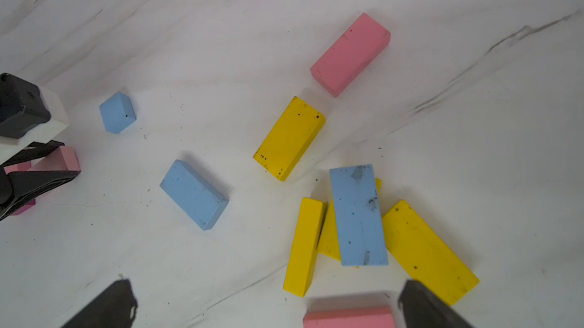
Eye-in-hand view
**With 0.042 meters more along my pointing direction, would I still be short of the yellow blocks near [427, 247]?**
yes

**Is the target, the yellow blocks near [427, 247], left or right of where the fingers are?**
right

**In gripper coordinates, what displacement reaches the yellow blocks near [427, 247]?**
0.106 meters right, then 0.050 meters down, then 0.071 meters forward

